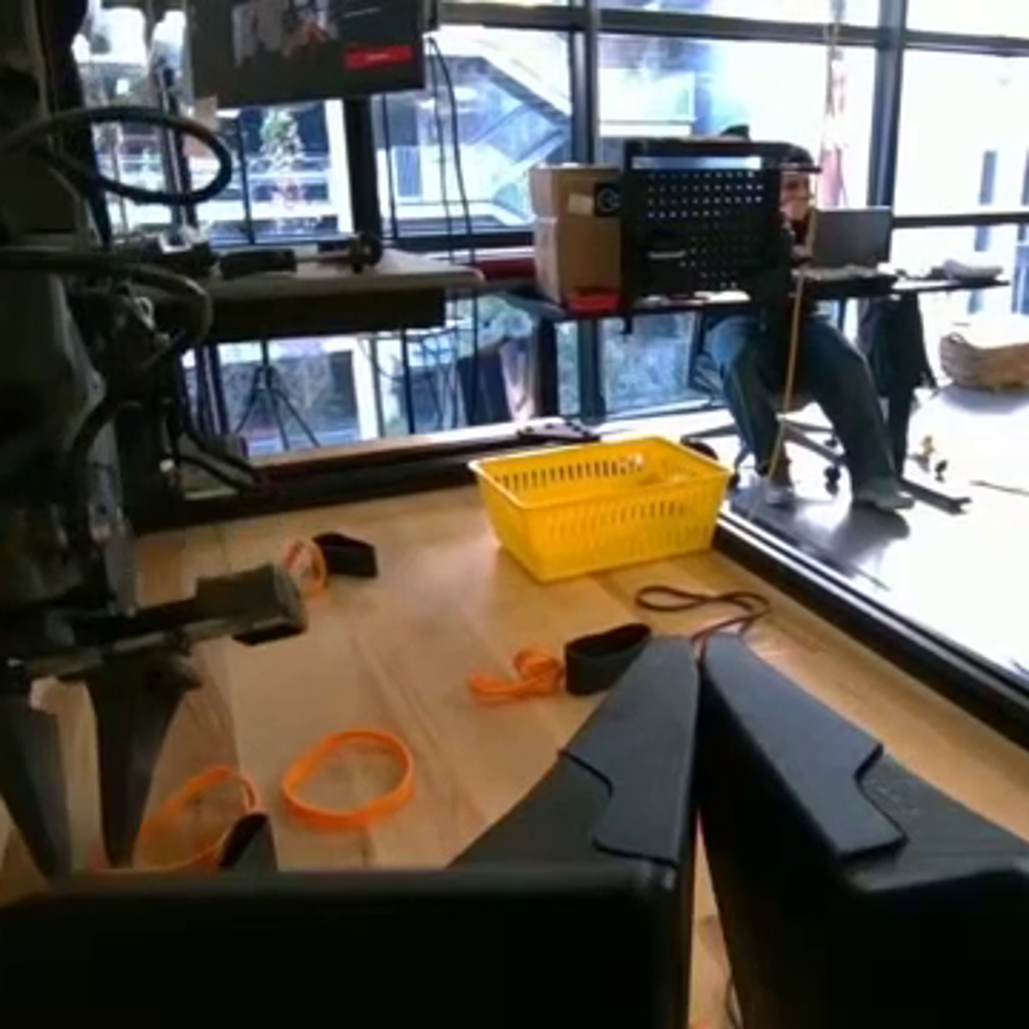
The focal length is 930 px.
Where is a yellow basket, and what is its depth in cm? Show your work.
Position in the image: (607, 504)
Edge pixels: (492, 524), (724, 489)
Size in the image = √((724 − 492)² + (524 − 489)²) = 235 px
Actual size ≈ 15.5 cm
Distance = focal length × actual size / size in the image = 930 × 15.5 / 235 = 61.3 cm
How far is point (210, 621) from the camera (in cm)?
34.7
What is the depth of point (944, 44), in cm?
411.4
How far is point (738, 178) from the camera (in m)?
2.467
